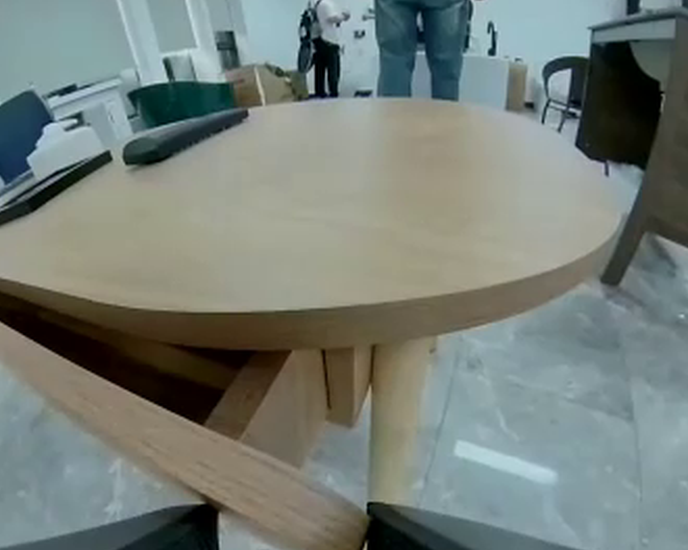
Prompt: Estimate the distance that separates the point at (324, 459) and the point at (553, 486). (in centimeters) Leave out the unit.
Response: 38.5

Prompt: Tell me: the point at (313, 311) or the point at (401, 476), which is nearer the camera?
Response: point at (313, 311)

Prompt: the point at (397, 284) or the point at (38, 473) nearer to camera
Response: point at (397, 284)

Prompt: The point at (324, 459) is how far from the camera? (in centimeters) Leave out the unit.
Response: 44.7

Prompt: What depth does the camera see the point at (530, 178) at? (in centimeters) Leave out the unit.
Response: 15.6

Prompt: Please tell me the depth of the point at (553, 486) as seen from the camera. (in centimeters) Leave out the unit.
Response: 39.4

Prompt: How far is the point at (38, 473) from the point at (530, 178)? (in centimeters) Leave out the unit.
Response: 85.8

